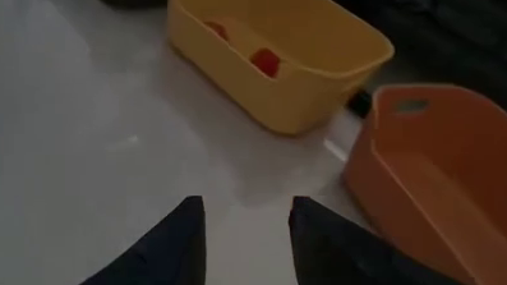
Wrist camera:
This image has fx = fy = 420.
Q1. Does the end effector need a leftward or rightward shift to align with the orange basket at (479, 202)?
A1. right

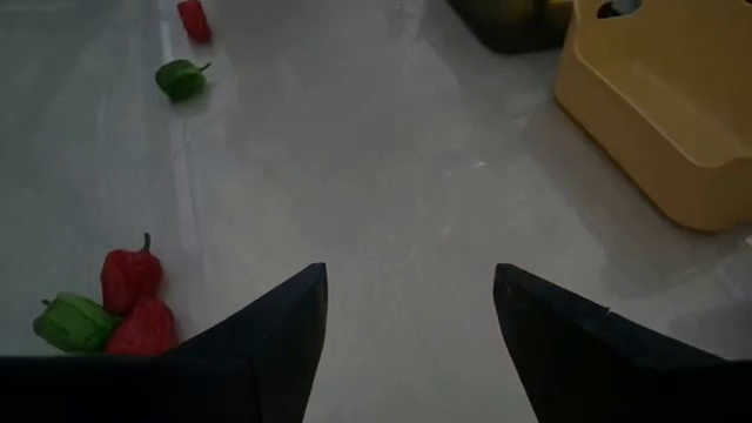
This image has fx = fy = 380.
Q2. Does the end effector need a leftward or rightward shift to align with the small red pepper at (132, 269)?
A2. left

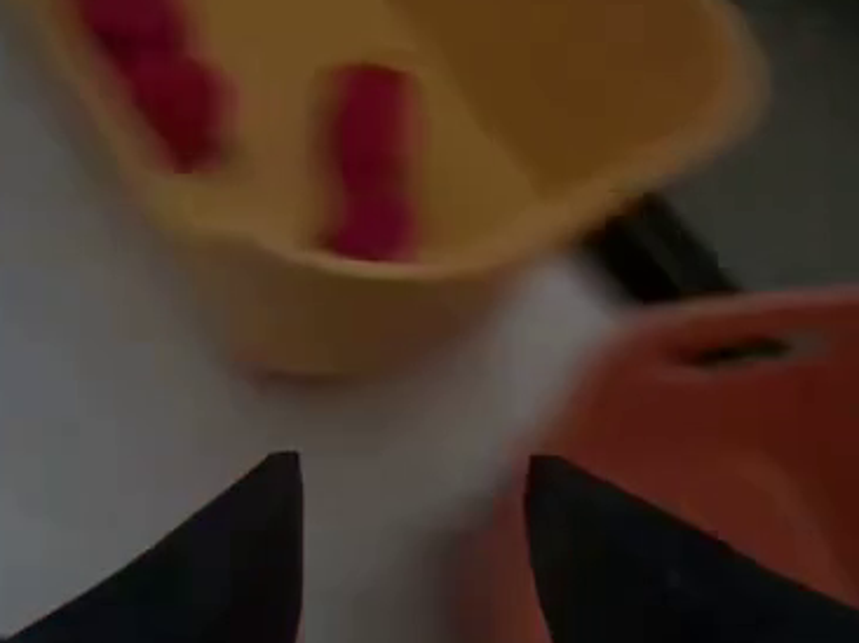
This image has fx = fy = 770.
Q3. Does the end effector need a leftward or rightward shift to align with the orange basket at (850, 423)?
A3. right

